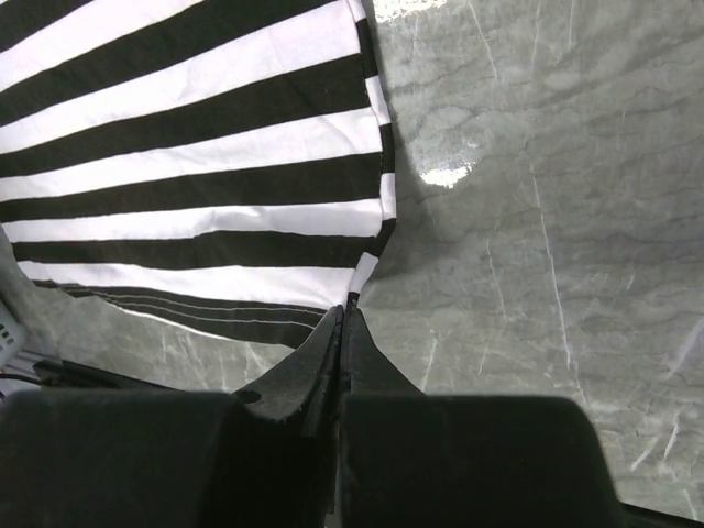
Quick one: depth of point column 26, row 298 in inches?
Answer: 19.1 inches
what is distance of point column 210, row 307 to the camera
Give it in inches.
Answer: 11.0 inches
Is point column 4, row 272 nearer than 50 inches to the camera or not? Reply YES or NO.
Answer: YES
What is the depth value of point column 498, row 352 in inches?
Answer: 7.7 inches
